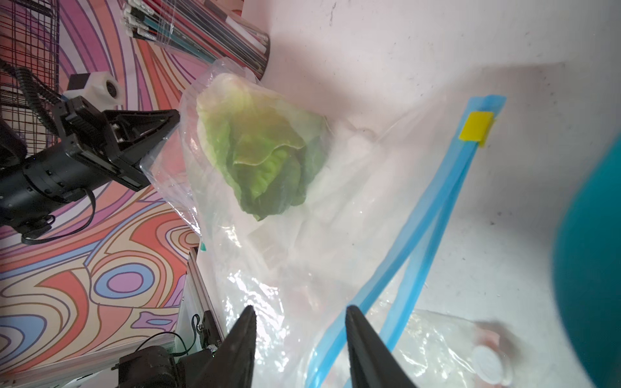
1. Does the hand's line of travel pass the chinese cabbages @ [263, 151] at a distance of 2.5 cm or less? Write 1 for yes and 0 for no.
0
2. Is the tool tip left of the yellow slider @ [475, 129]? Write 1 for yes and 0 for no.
1
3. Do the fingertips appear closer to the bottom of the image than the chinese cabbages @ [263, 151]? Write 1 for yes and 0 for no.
1.
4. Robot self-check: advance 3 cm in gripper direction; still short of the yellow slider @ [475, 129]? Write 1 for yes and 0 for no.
1
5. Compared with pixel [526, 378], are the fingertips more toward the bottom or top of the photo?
The fingertips are nearer the top of the photo than pixel [526, 378].
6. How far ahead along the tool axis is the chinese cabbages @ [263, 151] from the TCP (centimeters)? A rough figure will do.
The chinese cabbages @ [263, 151] is 12 cm ahead.
